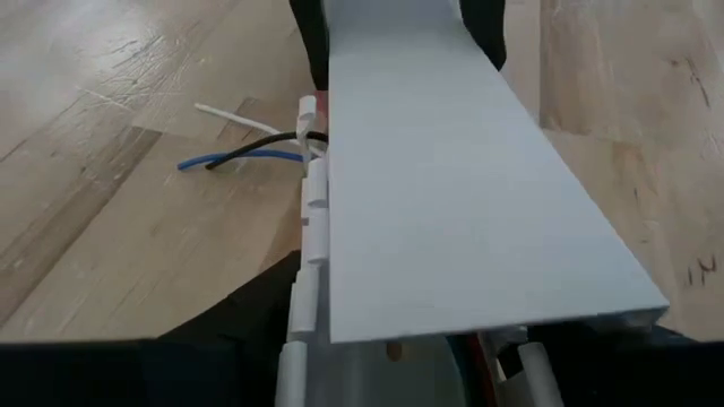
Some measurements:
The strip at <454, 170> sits 4.3 cm from the gripper's fingertips.
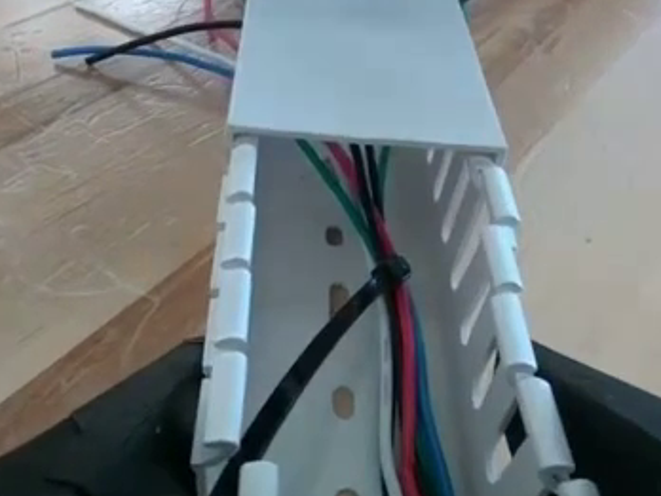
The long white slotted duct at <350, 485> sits 2.3 cm from the gripper's fingertips.
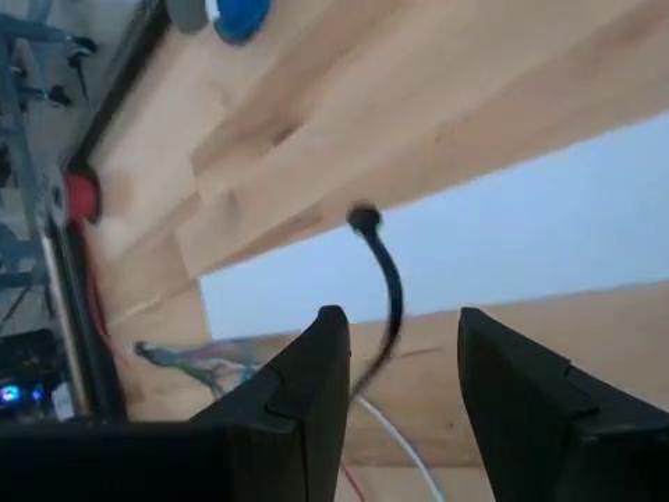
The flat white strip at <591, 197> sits 9.5 cm from the gripper's fingertips.
